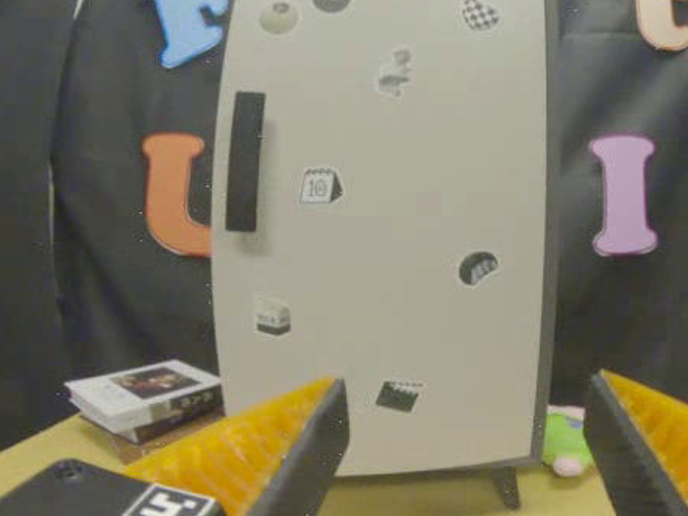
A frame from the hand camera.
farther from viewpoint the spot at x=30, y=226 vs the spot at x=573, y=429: The spot at x=30, y=226.
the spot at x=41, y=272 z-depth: 41.6 inches.
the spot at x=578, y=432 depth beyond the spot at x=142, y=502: 23.3 inches.
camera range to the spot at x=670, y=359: 40.0 inches.
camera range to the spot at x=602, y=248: 40.2 inches.
